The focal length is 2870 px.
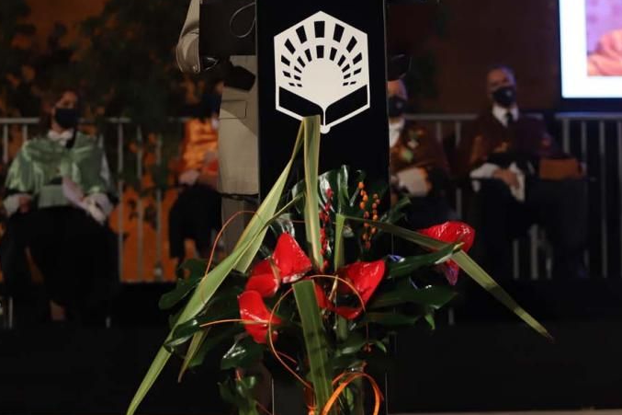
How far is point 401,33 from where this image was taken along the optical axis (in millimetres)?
6232

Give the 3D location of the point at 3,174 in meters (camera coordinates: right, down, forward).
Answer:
(-1.61, -0.17, 14.93)

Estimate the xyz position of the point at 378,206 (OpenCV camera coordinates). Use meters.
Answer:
(0.14, 0.00, 5.98)

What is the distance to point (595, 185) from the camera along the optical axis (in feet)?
49.4

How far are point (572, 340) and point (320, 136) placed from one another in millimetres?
5182

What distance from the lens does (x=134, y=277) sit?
1601 cm

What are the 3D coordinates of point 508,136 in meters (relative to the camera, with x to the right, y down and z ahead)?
(0.94, -0.34, 13.65)

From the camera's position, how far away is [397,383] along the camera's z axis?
10847 mm

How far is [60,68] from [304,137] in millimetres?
9980

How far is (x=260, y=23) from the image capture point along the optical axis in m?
5.95

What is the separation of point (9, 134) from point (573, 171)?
10.1 ft

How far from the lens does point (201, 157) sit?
45.2 ft

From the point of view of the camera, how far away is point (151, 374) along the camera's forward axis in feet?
18.7

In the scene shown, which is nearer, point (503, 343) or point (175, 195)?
point (503, 343)

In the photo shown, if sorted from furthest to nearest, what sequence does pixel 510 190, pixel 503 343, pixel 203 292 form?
pixel 510 190, pixel 503 343, pixel 203 292

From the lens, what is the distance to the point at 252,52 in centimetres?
613

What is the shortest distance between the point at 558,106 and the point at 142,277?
2.81 meters

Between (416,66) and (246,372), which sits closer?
(246,372)

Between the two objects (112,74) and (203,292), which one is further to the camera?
(112,74)

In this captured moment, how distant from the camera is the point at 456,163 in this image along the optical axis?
45.1 feet

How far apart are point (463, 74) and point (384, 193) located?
12.0 meters

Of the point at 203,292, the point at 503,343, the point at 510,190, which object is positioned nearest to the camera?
the point at 203,292

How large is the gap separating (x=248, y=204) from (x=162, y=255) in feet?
28.3
